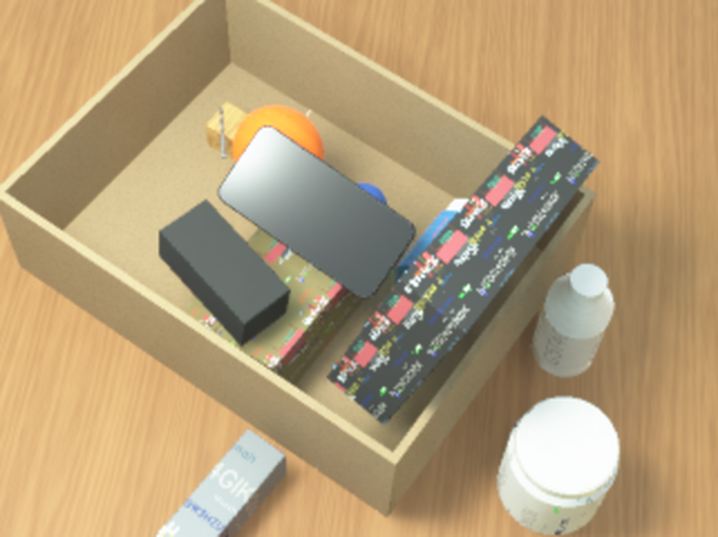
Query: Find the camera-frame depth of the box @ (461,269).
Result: About 0.910 m from the camera.
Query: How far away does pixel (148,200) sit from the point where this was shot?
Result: I'd say 1.214 m.
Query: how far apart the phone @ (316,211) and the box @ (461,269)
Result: Close to 0.210 m.
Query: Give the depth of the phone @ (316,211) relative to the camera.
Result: The depth is 1.085 m.
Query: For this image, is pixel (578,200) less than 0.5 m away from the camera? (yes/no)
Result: No.
